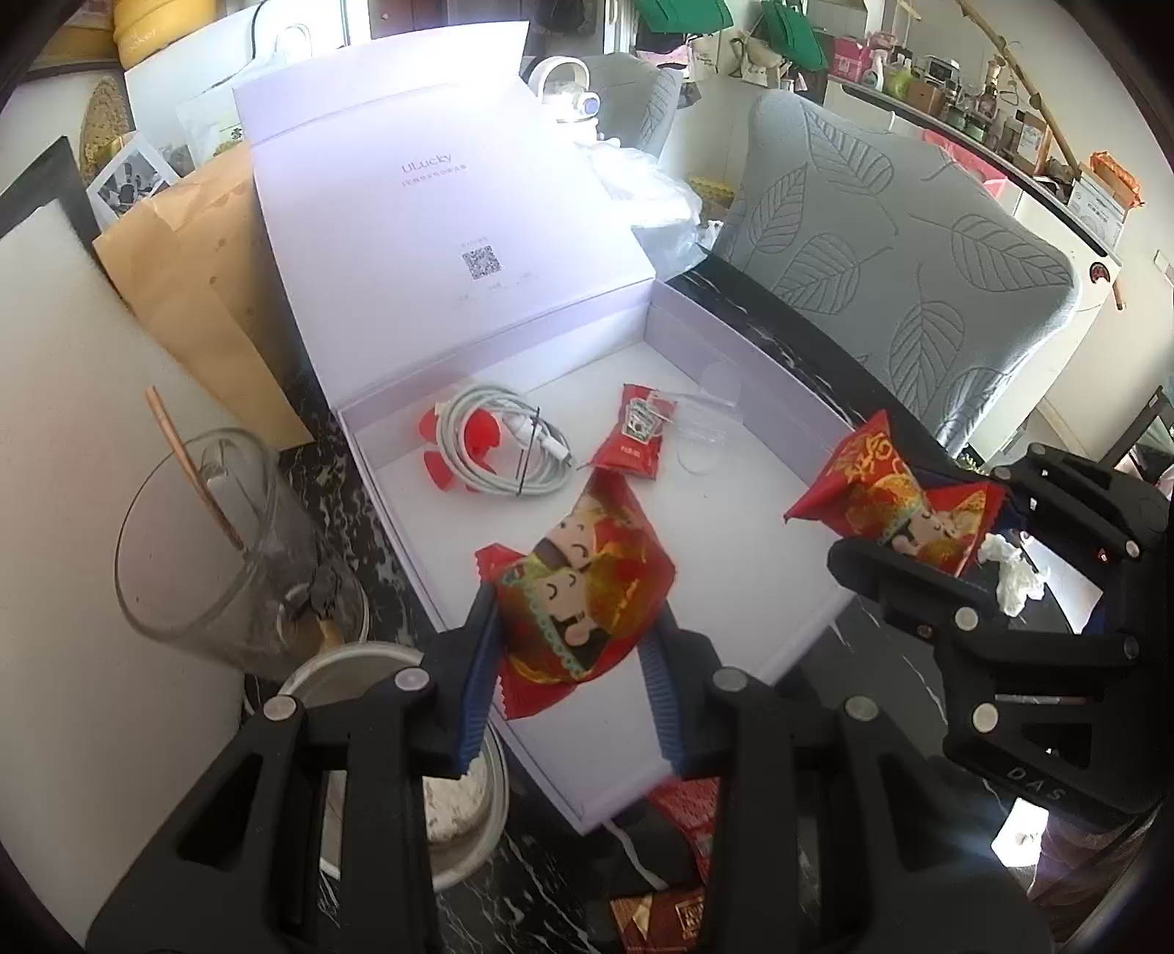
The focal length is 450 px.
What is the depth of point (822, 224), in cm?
40.6
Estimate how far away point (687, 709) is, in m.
0.072
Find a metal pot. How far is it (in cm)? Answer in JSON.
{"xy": [340, 674], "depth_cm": 14.7}
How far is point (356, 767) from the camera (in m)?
0.053
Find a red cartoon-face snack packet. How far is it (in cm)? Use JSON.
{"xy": [866, 492], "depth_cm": 10.5}
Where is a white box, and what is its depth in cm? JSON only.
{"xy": [572, 319], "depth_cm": 26.9}
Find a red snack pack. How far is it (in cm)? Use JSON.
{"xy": [577, 601], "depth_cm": 9.6}
